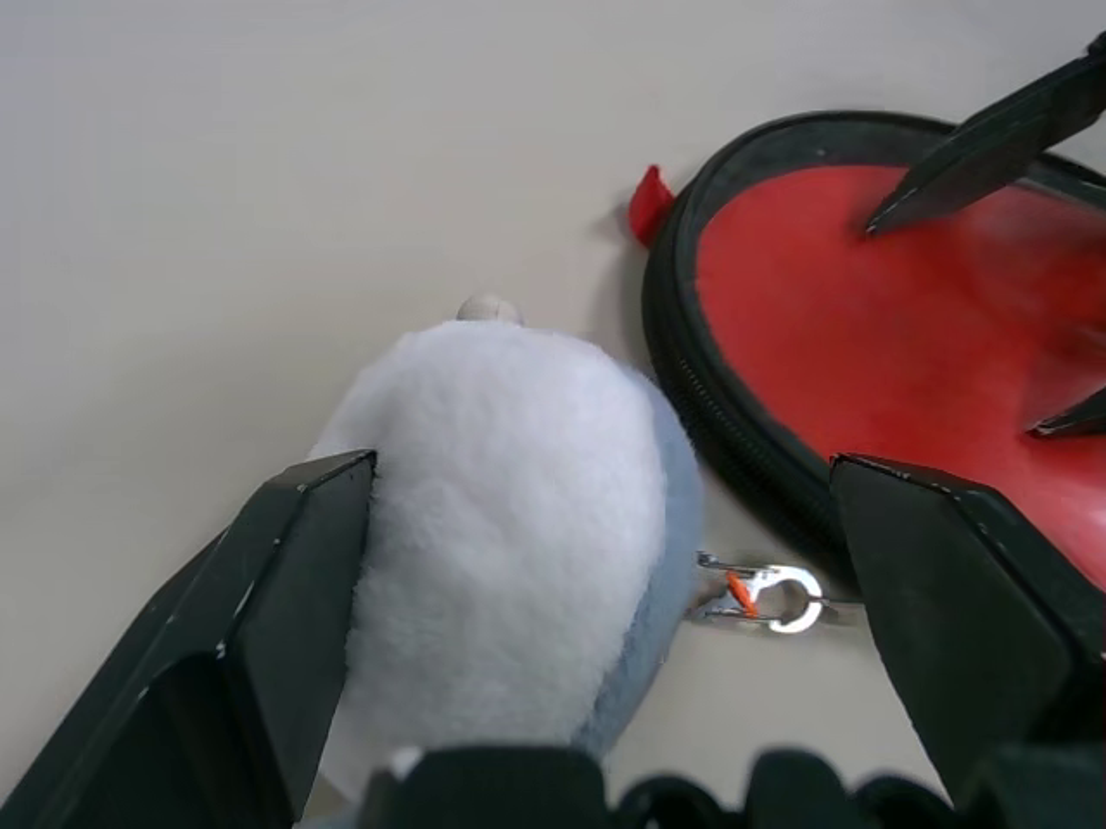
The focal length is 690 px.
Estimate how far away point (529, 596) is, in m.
0.084
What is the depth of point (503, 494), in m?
0.088
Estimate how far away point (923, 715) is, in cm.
7.7
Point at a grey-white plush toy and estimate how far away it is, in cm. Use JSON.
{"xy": [519, 518], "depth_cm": 8.7}
